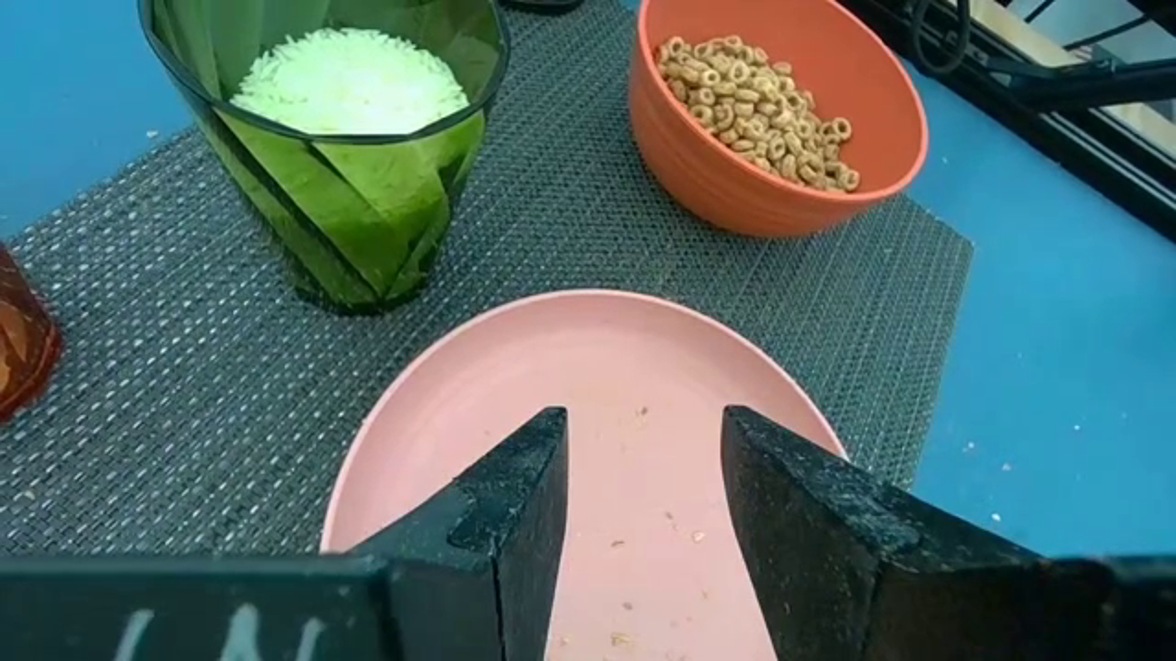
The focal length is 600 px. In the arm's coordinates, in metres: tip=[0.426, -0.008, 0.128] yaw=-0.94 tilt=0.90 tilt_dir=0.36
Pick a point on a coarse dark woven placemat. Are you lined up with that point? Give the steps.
Coarse dark woven placemat: at (173, 452)
Where the gripper would land if lowered straight down: (508, 553)
Gap right in the picture ≈ -0.117 m
Gap up in the picture ≈ 0.027 m
Picture right, in the arm's axes = (cos(yaw), sin(yaw)) = (cos(-0.94), sin(-0.94)) = (0.590, -0.808)
Picture up, in the arm's axes = (-sin(yaw), cos(yaw)) = (0.808, 0.590)
Move = gap right × picture right + gap up × picture up = -0.117 × (0.590, -0.808) + 0.027 × (0.808, 0.590) = (-0.047, 0.110) m
Goal = tip + move = (0.426, -0.008) + (-0.047, 0.110) = (0.379, 0.102) m
Length of the move = √((-0.047)² + 0.110²) = 0.120 m
Lined up (within 0.02 m)? 0.120 ≥ 0.02, so no
